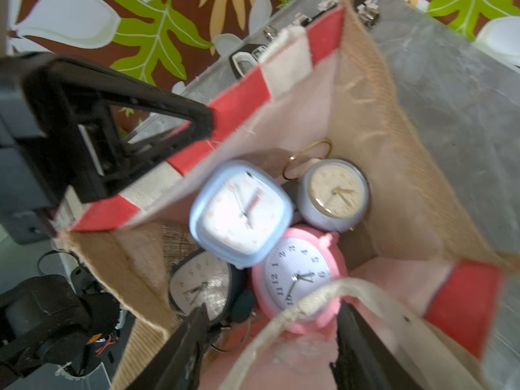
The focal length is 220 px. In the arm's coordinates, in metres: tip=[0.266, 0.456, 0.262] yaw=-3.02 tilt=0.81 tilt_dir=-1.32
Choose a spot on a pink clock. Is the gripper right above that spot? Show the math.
Pink clock: pixel (298, 270)
Spot straight below the gripper: (287, 292)
Error right in the image ~ 0.013 m
Error up in the image ~ 0.022 m
Image right, in the arm's axes = (cos(yaw), sin(yaw)) = (cos(-3.02), sin(-3.02)) = (-0.993, -0.121)
Image up, in the arm's axes = (-sin(yaw), cos(yaw)) = (0.121, -0.993)
Move = error right * image right + error up * image up = 0.013 * (-0.993, -0.121) + 0.022 * (0.121, -0.993) = (-0.010, -0.023) m
Target = tip + move = (0.266, 0.456) + (-0.010, -0.023) = (0.256, 0.433) m
Distance to move = sqrt((-0.010)**2 + (-0.023)**2) = 0.025 m
Lined up (within 0.02 m)? 0.025 >= 0.02, so no
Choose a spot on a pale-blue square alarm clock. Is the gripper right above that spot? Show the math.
Pale-blue square alarm clock: pixel (241, 212)
Spot straight below the gripper: (287, 292)
Error right in the image ~ -0.040 m
Error up in the image ~ 0.071 m
Image right, in the arm's axes = (cos(yaw), sin(yaw)) = (cos(-3.02), sin(-3.02)) = (-0.993, -0.121)
Image up, in the arm's axes = (-sin(yaw), cos(yaw)) = (0.121, -0.993)
Move = error right * image right + error up * image up = -0.040 * (-0.993, -0.121) + 0.071 * (0.121, -0.993) = (0.048, -0.066) m
Target = tip + move = (0.266, 0.456) + (0.048, -0.066) = (0.314, 0.390) m
Distance to move = sqrt(0.048**2 + (-0.066)**2) = 0.082 m
Lined up (within 0.02 m)? 0.082 >= 0.02, so no
